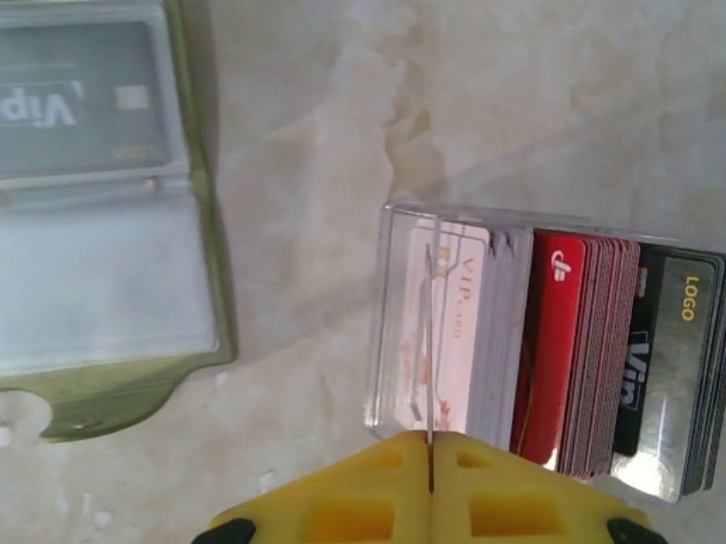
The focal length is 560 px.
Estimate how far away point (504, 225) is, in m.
0.20
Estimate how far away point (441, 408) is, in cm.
21.3
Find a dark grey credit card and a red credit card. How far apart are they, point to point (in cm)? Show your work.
Dark grey credit card: at (68, 101), depth ≈ 20.6 cm
Red credit card: at (559, 255), depth ≈ 19.2 cm
Difference across the image ≈ 18.9 cm
Depth difference = 20.6 - 19.2 = 1.4 cm
Straight-line distance = sqrt(difference across the image^2 + depth difference^2) = sqrt(18.9^2 + 1.4^2) = 19.0 cm
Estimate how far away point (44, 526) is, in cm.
24.1
